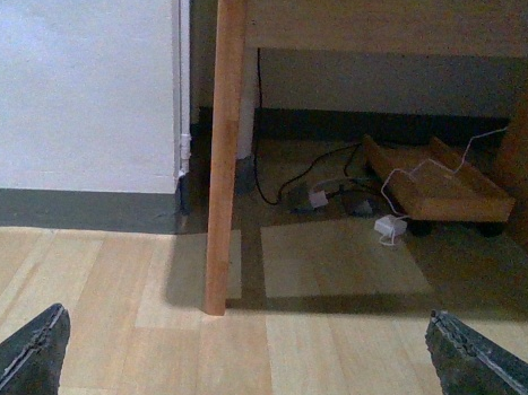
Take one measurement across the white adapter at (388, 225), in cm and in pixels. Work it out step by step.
Real size: about 7.7 cm
Opposite edges: (375, 221), (405, 231)
Size in pixels = sqrt((405 - 375)^2 + (231 - 221)^2) = 32 px
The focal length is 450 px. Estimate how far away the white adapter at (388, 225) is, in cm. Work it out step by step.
Distance from the camera = focal length * real size / size in pixels = 450 * 7.7 / 32 = 108.3 cm
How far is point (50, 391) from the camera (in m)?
0.090
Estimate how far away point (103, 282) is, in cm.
93.5
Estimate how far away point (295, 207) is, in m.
1.226
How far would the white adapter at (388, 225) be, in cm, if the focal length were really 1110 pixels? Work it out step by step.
Distance from the camera = focal length * real size / size in pixels = 1110 * 7.7 / 32 = 267.1 cm
